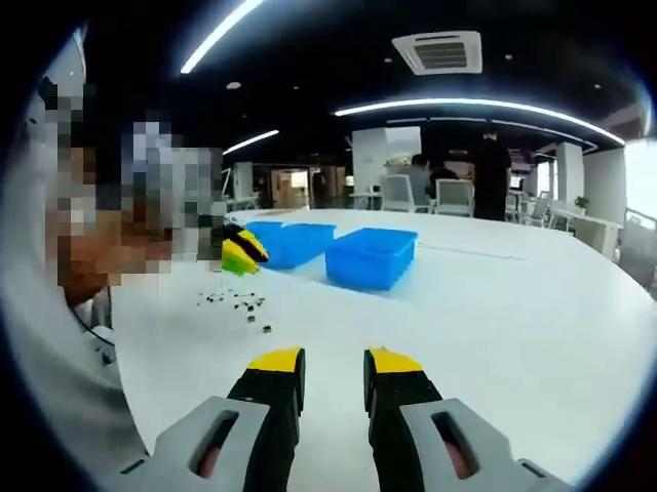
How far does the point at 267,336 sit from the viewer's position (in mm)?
208

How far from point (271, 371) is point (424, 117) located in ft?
17.383

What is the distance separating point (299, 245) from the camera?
0.409 m

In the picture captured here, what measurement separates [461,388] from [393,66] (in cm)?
322.3

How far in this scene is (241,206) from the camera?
14.790ft

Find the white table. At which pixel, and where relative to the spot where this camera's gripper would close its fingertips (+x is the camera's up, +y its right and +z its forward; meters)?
[492, 308], offset (-0.023, 0.192, 0.090)

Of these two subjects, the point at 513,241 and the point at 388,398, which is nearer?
the point at 388,398

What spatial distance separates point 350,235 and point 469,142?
497.5 centimetres

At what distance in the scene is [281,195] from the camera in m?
4.553

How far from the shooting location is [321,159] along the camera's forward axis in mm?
4546

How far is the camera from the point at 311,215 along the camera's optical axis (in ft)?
3.650

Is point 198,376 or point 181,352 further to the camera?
point 181,352

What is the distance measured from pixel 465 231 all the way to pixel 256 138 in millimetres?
4728

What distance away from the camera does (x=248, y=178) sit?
440.0 cm

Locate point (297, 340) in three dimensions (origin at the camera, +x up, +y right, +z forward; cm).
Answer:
(-9.4, -3.8, 20.3)

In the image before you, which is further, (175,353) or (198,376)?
(175,353)

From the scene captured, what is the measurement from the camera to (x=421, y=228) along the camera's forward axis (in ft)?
2.279

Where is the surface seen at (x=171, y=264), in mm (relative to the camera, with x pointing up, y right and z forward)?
(-44, -416, 438)
